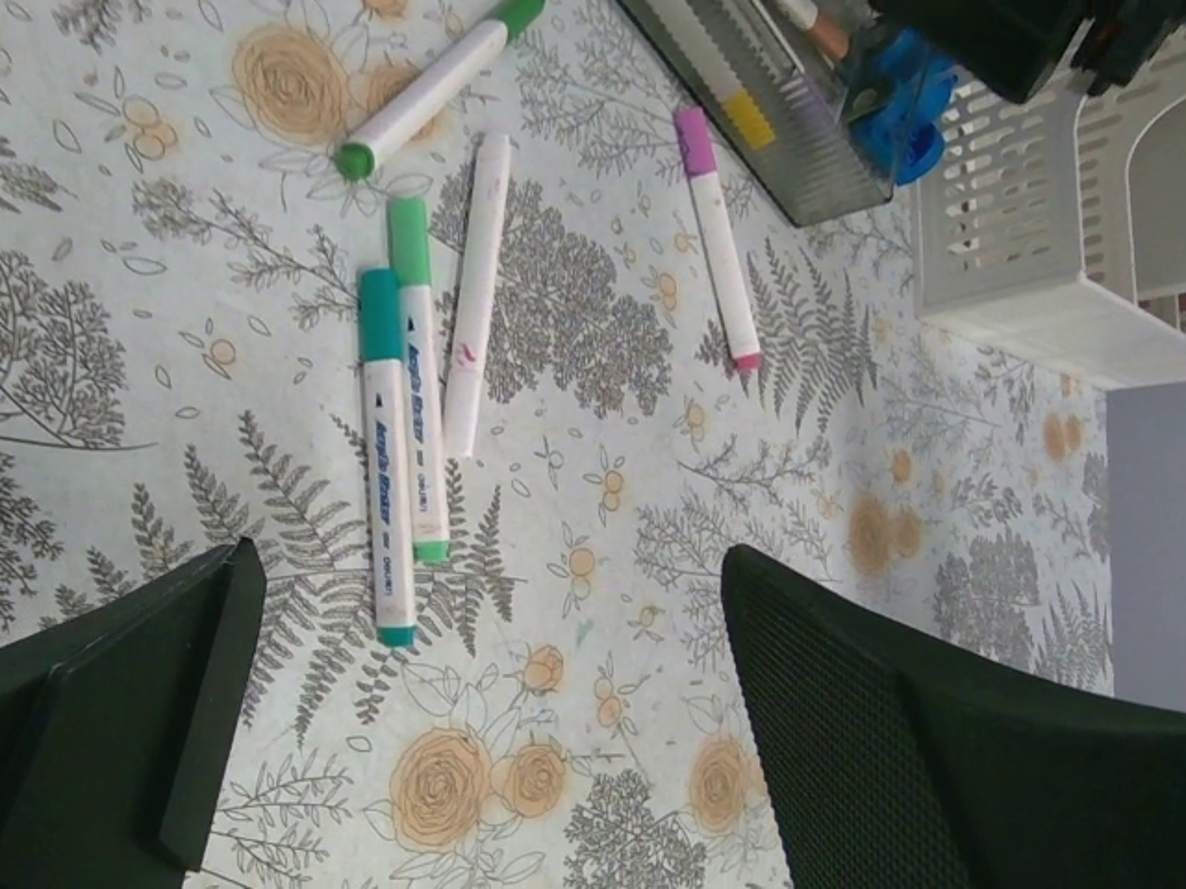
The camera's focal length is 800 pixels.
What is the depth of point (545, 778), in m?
0.295
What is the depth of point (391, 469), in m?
0.258
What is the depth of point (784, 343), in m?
0.407
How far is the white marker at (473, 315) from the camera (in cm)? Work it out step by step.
Actual span ≈ 12.2 cm
Opposite edges: (456, 456), (495, 134)
Span in pixels = √((495 - 456)² + (456 - 134)²) = 324 px
Depth = focal length × actual span / span in pixels = 800 × 12.2 / 324 = 30.1 cm
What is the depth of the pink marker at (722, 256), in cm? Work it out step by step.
Actual span ≈ 12.5 cm
Opposite edges: (687, 107), (749, 370)
Span in pixels = √((749 - 687)² + (370 - 107)²) = 270 px
Depth = focal length × actual span / span in pixels = 800 × 12.5 / 270 = 37.0 cm
